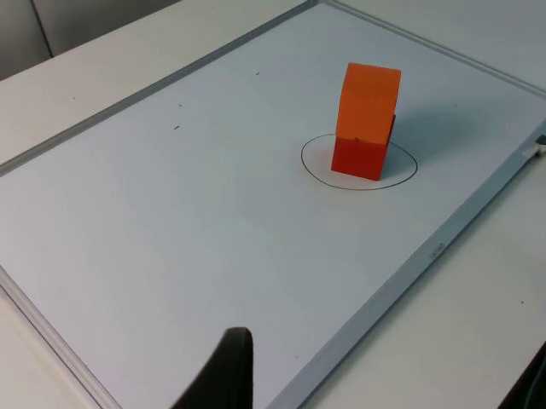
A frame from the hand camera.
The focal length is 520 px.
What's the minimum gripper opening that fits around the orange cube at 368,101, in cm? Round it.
5 cm.
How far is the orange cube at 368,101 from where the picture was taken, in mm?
469 mm.
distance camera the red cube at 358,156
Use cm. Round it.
52 cm.
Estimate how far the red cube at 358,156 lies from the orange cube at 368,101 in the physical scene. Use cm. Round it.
6 cm.
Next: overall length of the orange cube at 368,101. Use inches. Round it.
4 in.
